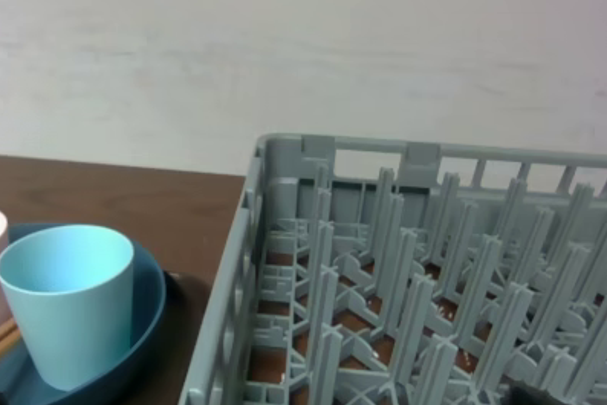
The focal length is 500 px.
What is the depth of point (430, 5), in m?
0.495
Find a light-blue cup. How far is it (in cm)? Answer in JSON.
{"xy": [63, 269], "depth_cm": 31.4}
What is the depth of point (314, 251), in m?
0.431
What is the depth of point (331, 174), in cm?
45.3
